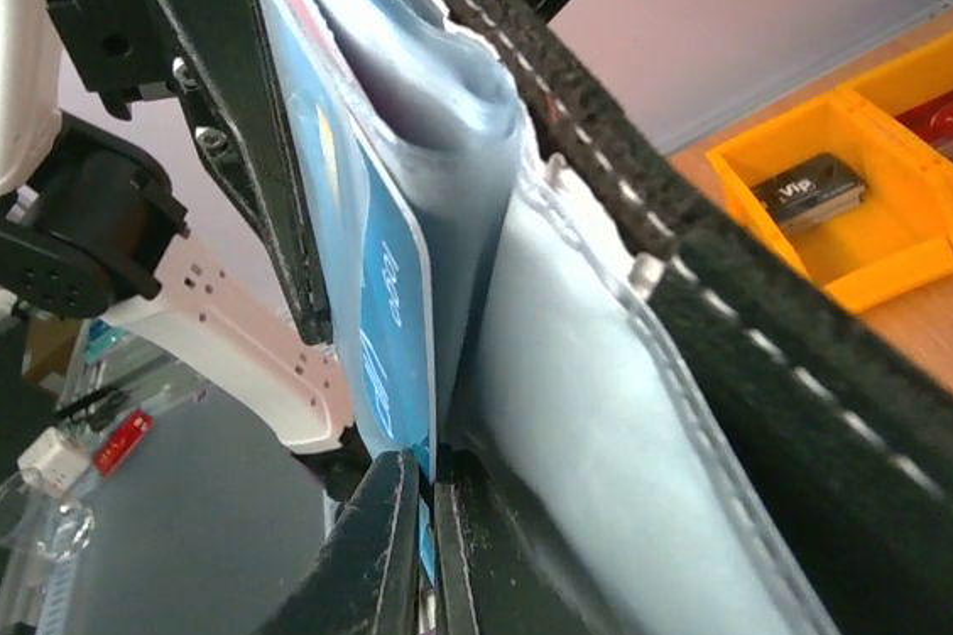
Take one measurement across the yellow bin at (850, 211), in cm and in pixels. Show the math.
Real span ≈ 18.7 cm
Edges: (758, 127), (948, 273)
Span in pixels = √((948 - 758)² + (273 - 127)²) = 240 px
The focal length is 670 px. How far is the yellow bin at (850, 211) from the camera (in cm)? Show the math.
Distance from the camera = focal length · real span / span in pixels = 670 · 18.7 / 240 = 52.2 cm
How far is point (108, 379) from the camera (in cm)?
98.8
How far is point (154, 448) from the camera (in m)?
0.827
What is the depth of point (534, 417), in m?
0.083
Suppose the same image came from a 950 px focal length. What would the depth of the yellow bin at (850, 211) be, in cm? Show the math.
Distance from the camera = focal length · real span / span in pixels = 950 · 18.7 / 240 = 74.0 cm
